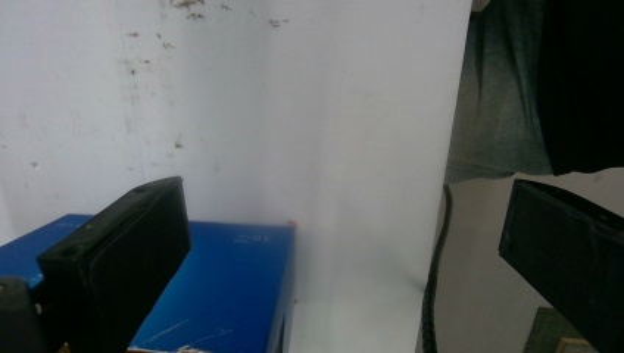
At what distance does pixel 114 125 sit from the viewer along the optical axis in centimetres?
30.9

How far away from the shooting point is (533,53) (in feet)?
1.215

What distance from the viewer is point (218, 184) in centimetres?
32.2

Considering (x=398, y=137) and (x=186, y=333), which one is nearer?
(x=186, y=333)

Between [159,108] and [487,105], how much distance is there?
0.380 metres

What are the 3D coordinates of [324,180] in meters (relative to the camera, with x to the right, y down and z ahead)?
(0.012, 0.003, 0.316)

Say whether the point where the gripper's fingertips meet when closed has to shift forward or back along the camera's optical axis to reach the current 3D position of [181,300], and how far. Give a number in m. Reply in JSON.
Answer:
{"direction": "forward", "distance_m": 0.111}

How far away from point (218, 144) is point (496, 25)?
36.8 cm

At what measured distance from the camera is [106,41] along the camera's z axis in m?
0.285

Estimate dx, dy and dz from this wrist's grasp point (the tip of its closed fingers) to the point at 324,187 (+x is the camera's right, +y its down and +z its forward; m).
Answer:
(0.002, 0.003, 0.205)

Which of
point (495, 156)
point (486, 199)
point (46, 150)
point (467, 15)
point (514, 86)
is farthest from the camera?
point (486, 199)

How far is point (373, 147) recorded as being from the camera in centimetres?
30.5

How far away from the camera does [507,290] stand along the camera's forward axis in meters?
1.079

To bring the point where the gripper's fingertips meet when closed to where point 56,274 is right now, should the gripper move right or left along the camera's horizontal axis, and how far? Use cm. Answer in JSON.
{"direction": "left", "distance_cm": 5.4}

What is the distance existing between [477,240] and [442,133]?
0.875 metres

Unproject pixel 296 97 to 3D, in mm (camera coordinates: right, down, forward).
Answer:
(-15, -73, 294)

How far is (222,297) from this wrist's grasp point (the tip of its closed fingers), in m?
0.158

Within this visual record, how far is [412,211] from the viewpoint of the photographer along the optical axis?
1.060 ft

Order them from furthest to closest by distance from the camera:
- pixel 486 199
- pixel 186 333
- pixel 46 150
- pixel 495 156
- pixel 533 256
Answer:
pixel 486 199 > pixel 495 156 > pixel 46 150 > pixel 186 333 > pixel 533 256

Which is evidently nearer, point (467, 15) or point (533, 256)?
point (533, 256)

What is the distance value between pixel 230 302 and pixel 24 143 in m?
0.278

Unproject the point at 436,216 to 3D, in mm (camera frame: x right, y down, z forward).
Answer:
(126, 41, 326)

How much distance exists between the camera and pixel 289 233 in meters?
0.318

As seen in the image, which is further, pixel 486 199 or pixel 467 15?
pixel 486 199

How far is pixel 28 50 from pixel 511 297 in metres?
1.343

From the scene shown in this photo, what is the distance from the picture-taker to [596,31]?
12.07 inches

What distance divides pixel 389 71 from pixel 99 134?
0.932 ft
